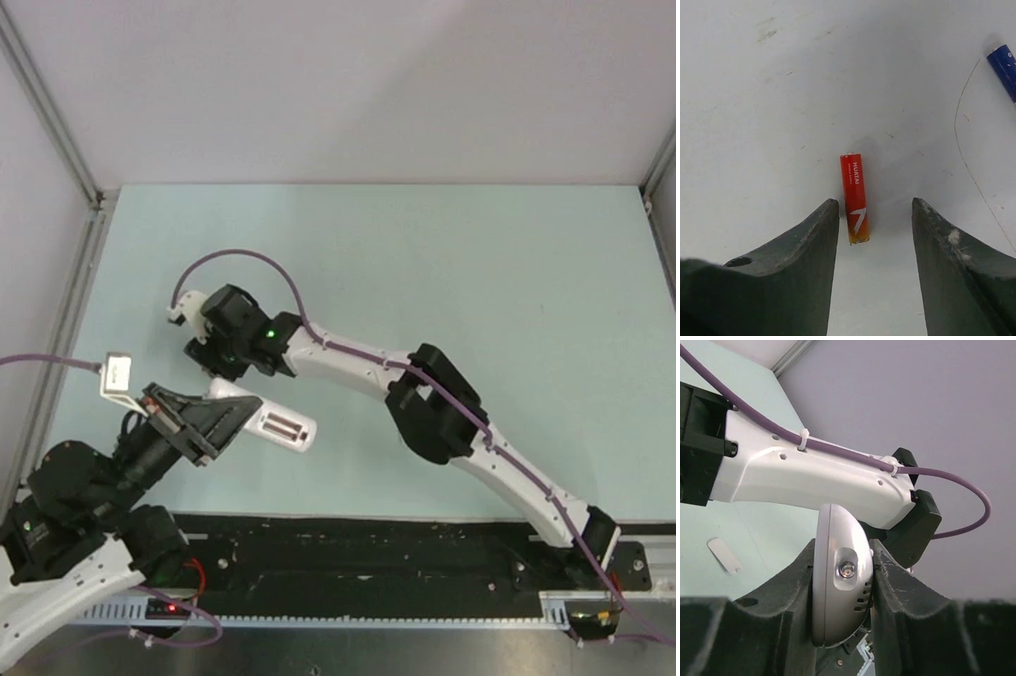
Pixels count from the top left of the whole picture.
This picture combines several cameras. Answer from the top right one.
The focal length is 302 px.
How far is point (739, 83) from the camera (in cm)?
15.3
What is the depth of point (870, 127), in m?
0.152
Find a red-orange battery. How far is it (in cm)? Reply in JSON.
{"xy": [854, 198], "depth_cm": 14.7}
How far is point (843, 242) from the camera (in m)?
0.156
